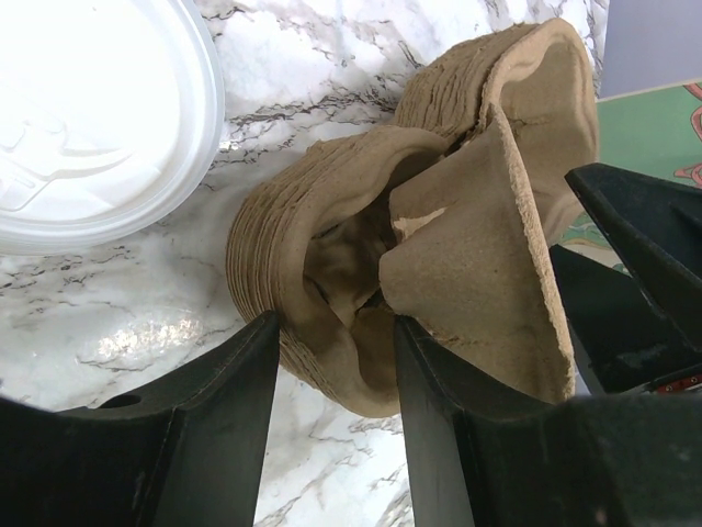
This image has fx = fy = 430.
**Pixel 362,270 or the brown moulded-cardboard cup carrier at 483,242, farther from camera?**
pixel 362,270

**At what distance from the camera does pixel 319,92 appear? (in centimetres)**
23.4 cm

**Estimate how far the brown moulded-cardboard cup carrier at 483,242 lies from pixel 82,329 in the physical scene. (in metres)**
0.164 m

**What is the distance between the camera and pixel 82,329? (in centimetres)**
17.8 cm

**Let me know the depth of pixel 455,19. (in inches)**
11.6 in

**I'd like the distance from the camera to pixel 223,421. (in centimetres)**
8.7 cm

